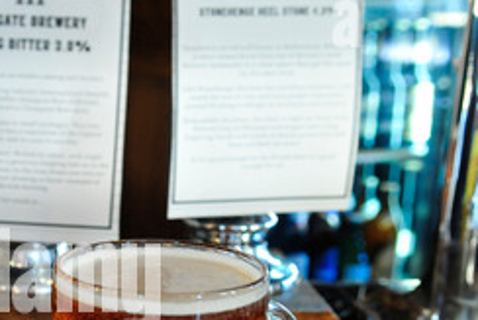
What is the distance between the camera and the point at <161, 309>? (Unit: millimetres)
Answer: 559 mm
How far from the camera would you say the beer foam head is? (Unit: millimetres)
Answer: 616 mm
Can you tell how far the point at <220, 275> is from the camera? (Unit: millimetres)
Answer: 613 mm
